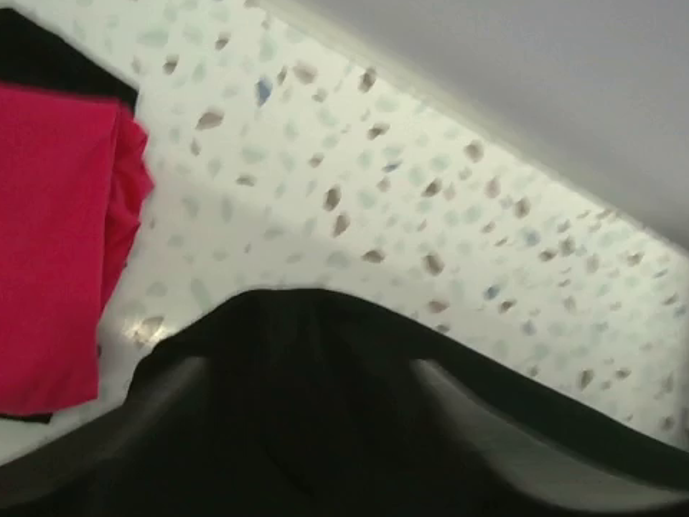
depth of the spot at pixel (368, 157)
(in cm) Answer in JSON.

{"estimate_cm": 49.5}

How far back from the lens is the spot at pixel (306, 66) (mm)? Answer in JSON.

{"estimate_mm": 481}

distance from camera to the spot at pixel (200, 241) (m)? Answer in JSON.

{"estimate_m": 0.414}

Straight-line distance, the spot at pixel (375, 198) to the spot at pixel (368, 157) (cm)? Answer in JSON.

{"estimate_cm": 3.7}

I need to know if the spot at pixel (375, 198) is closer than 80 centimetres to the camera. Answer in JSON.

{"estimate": true}

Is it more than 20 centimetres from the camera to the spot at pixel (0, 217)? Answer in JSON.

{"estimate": true}

